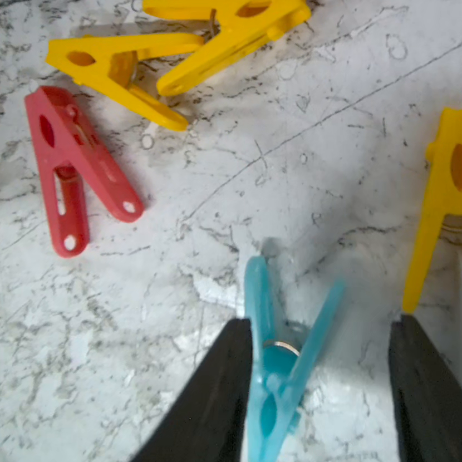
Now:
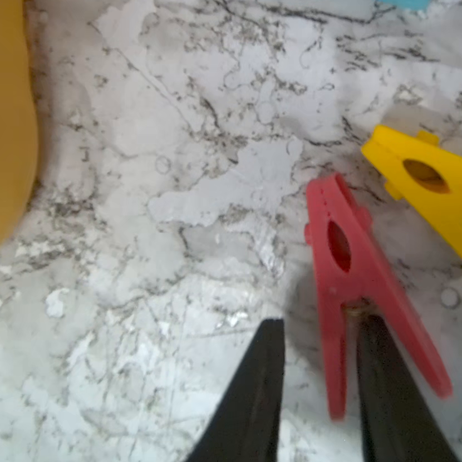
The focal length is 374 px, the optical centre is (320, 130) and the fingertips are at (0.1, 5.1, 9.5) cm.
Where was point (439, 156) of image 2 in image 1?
[85, 42]
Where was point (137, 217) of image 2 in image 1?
out of view
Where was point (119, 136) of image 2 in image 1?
out of view
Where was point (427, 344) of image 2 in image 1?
[131, 178]
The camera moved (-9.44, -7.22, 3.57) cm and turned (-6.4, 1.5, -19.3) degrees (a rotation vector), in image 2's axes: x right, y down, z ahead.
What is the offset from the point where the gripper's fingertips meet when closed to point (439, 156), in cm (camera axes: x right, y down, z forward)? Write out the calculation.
Match in image 1: (85, 42)
Lens distortion: small
Without the rotation = (85, 42) rotated by (6.4, -1.5, 19.3) degrees = (113, -85)
Shift in x = 113 - 439 = -326 px
Pixels from centre = 113 - 320 = -207 px
Depth = (focal length · move right - pixels from centre · move ahead) / shift = (374 · (-9.44) - (-207) · 3.57) / (-326) = (-3530.56 - (-738.99)) / (-326) = -2791.57 / (-326) = 8.6 cm
Right of the camera = (x - centre x) · depth / focal length = (439 - 320) · 8.6 / 374 = 2.7 cm
Down from the camera = (y - centre y) · depth / focal length = (156 - 130) · 8.6 / 374 = 0.6 cm
Offset = (right, down, depth) - fingertips = (2.7, 0.6, 8.6) - (0.1, 5.1, 9.5) = (2.6, -4.5, -0.9) cm
Between the fingers? no
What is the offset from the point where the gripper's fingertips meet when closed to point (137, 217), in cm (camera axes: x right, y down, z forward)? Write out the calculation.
Match in image 1: out of view, so can't triangulate
Estimated depth ≈ 11.1 cm
Right of the camera ≈ -5.4 cm
Down from the camera ≈ 2.4 cm
Offset = (right, down, depth) - fingertips = (-5.4, 2.4, 11.1) - (0.1, 5.1, 9.5) = (-5.5, -2.7, 1.6) cm
Between the fingers? no
